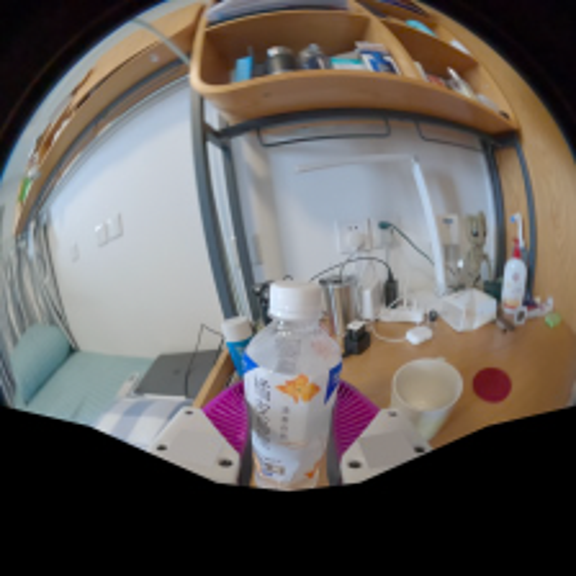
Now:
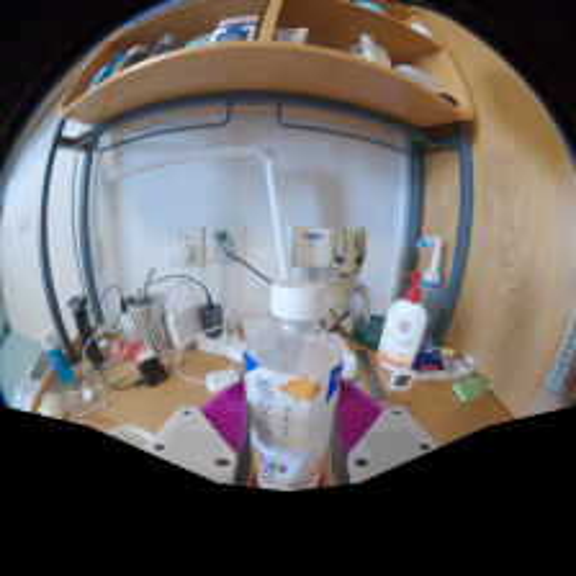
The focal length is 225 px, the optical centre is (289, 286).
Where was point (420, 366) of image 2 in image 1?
[527, 306]
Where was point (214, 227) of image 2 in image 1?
[377, 218]
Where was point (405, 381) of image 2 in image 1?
[521, 317]
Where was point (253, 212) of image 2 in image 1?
[403, 204]
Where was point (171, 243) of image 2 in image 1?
[341, 232]
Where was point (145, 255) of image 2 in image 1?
[314, 246]
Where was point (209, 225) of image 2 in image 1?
[373, 216]
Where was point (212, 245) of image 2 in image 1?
[377, 233]
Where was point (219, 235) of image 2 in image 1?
[383, 224]
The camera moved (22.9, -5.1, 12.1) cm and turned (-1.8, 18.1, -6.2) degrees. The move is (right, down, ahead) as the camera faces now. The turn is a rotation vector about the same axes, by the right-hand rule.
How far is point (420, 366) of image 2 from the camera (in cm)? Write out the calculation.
Same point in image 1: (527, 306)
Lens distortion: too large to triangulate
Estimated depth ~ 36.0 cm
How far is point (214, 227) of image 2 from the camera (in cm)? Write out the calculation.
Same point in image 1: (377, 218)
Lens distortion: too large to triangulate
Estimated depth ~ 45.2 cm
